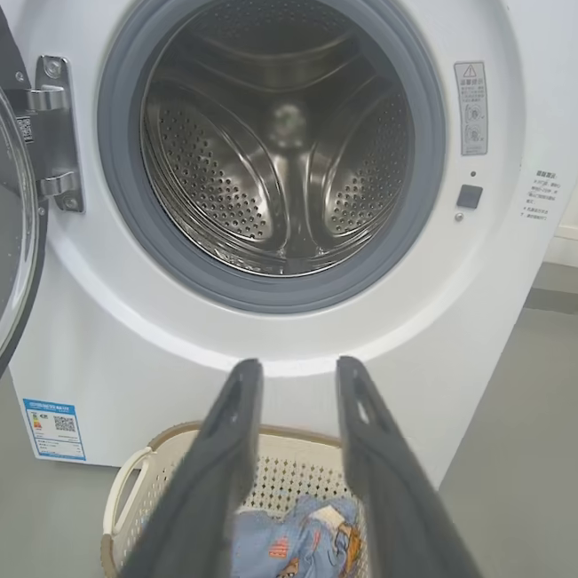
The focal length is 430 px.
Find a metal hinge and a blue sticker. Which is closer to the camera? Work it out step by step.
Metal hinge: at (44, 114), depth ~ 36.1 cm
Blue sticker: at (51, 419), depth ~ 53.2 cm
Depths: 36.1 < 53.2
Closer to the camera: metal hinge
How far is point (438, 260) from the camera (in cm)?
45.6
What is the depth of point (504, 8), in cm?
33.3
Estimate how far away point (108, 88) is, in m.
0.368
